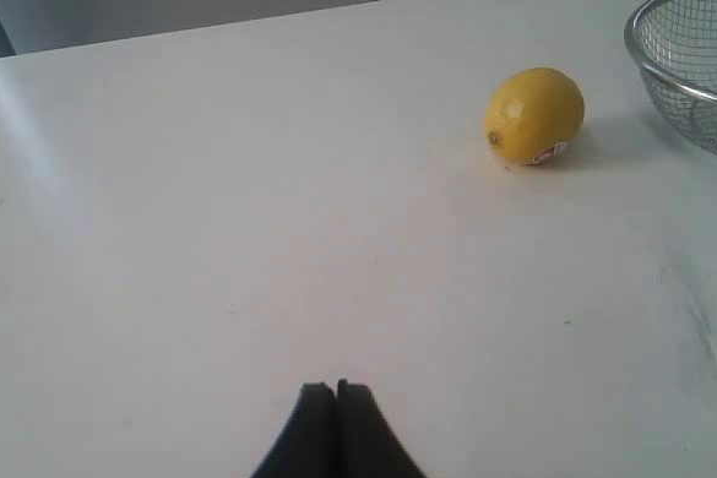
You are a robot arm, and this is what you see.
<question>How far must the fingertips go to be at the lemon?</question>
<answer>It's 297 millimetres.</answer>
